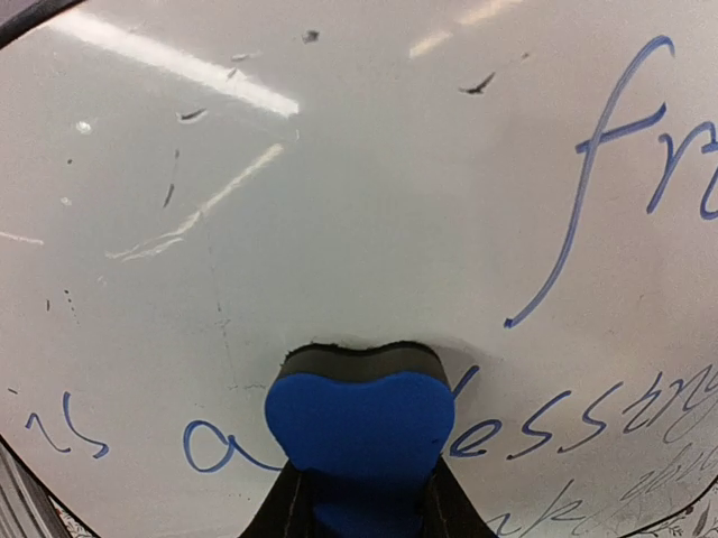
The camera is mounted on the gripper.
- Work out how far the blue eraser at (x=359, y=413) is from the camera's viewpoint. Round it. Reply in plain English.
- It's roughly 3 in from the lens.
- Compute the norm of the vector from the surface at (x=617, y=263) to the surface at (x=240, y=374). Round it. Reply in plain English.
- It's about 4 in.
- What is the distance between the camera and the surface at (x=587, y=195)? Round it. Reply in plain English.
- About 3 in.
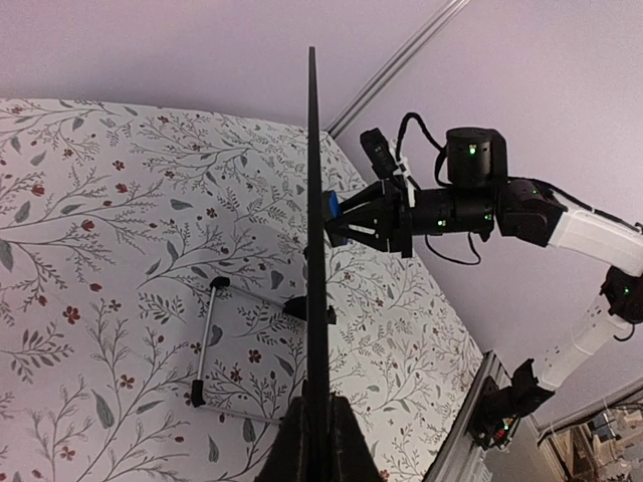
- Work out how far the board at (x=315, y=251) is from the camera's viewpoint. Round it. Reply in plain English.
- It's roughly 5 in from the lens.
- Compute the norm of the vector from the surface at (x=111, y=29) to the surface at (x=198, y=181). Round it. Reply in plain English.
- It's about 10 in.
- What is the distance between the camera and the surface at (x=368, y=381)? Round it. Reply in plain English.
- About 17 in.
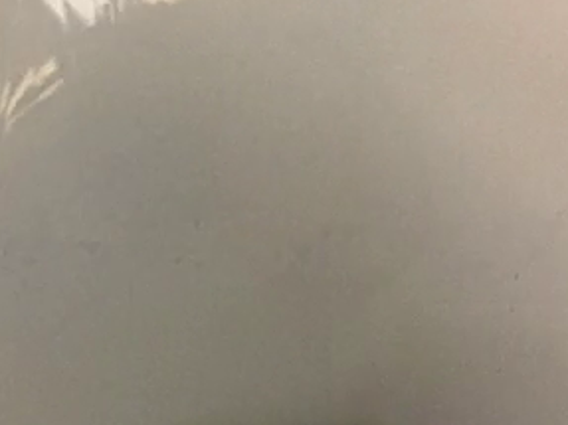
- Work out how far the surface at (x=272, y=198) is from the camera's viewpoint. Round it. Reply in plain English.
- It's roughly 3 in from the lens.
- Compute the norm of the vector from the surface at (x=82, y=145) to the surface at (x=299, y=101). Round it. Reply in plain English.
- It's about 1 in.
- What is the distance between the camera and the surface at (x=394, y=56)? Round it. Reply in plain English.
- About 3 in.
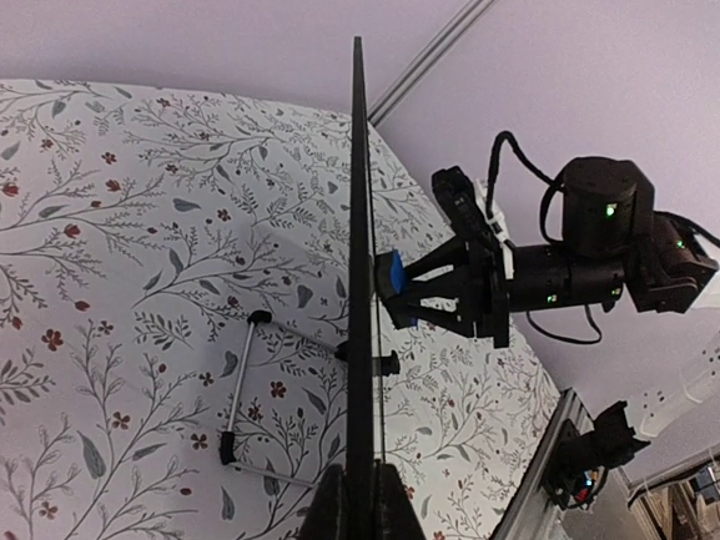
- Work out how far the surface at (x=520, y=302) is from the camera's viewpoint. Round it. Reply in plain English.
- It's roughly 13 in from the lens.
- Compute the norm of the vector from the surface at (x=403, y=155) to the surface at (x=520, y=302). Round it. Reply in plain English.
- It's about 26 in.
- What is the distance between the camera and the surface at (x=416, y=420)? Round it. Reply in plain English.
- About 18 in.
